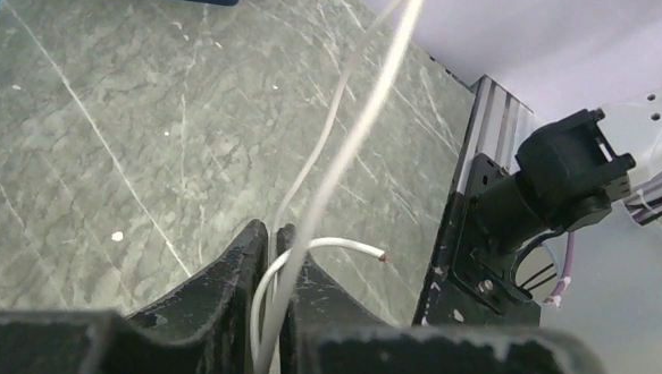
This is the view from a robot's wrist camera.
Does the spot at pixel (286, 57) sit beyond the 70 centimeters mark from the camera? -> No.
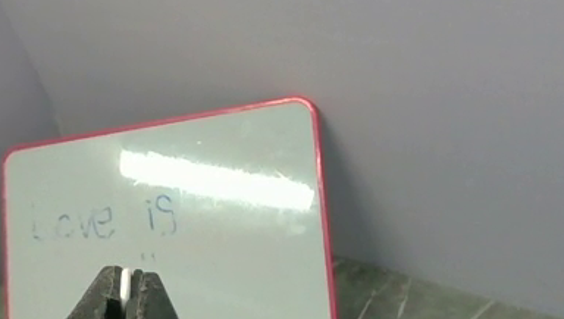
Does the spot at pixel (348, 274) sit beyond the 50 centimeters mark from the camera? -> Yes.
